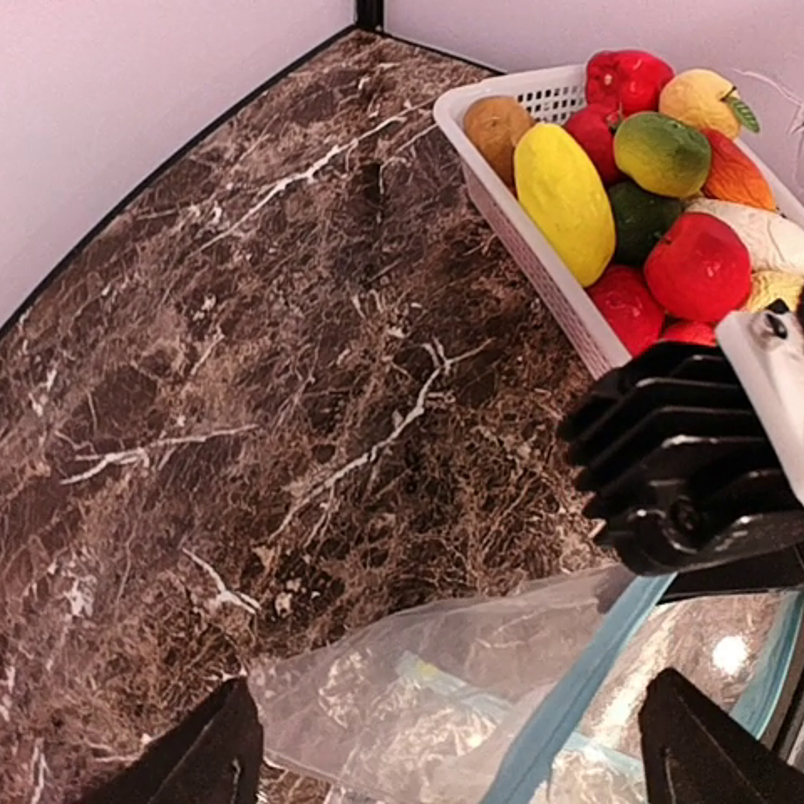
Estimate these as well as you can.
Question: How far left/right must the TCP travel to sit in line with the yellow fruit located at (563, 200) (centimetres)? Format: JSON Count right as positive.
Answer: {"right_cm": 7.8}

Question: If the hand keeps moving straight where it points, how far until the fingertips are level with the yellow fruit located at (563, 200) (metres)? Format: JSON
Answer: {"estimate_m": 0.322}

